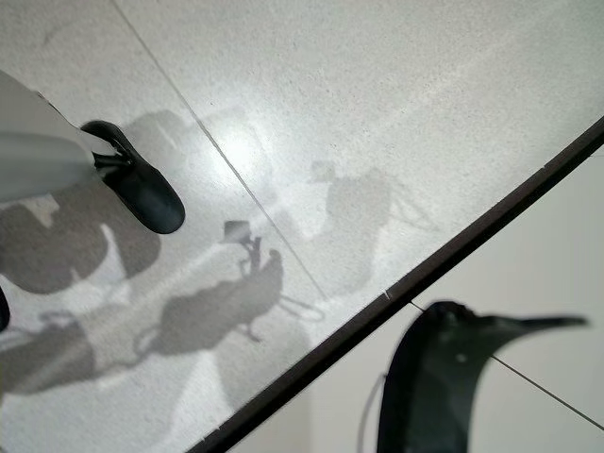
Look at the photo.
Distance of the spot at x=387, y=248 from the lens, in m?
0.288

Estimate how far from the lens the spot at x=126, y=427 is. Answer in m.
0.265

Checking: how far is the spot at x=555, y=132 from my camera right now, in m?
0.305

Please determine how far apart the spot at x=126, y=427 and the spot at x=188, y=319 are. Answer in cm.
10.4

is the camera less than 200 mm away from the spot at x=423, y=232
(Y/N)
N.

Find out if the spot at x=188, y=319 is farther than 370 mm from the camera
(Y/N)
N.

